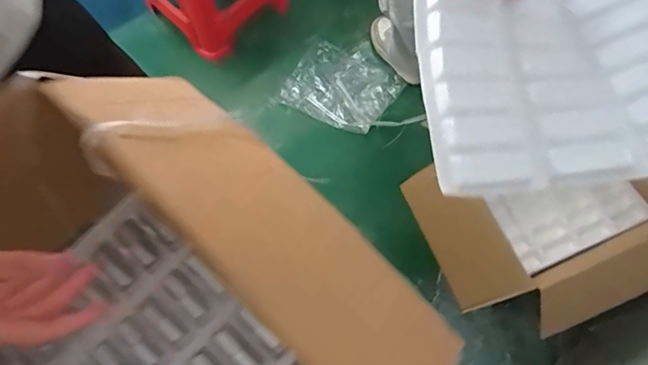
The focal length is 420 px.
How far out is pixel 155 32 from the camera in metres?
1.486

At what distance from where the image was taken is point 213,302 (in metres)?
0.595

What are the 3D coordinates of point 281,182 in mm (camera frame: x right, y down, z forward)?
(-47, 0, 462)

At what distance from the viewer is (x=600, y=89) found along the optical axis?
496 millimetres

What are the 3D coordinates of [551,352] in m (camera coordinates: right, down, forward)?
(0.583, 0.435, 1.073)

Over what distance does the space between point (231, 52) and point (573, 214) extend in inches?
46.48

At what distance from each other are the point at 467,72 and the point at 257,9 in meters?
1.121

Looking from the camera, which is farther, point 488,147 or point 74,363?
point 74,363

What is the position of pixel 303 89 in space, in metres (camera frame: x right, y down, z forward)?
(-0.068, -0.303, 1.365)

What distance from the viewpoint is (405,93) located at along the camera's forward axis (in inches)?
52.79

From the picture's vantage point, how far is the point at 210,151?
43.6 cm

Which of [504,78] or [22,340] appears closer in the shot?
[22,340]

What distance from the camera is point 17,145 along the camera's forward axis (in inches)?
17.47

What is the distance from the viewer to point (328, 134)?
4.398 feet

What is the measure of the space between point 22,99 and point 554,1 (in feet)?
2.133

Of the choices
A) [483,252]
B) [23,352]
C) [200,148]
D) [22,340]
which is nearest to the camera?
[22,340]

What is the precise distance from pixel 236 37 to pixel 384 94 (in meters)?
0.560

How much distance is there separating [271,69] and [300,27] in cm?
18.9

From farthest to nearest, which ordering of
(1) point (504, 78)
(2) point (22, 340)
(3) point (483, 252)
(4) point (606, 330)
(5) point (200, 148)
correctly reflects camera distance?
1. (4) point (606, 330)
2. (3) point (483, 252)
3. (1) point (504, 78)
4. (5) point (200, 148)
5. (2) point (22, 340)

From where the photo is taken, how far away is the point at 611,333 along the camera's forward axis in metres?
1.045

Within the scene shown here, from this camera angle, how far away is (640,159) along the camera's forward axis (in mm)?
451

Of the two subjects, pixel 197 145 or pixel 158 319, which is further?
pixel 158 319

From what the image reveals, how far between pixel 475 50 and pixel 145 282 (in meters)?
0.543
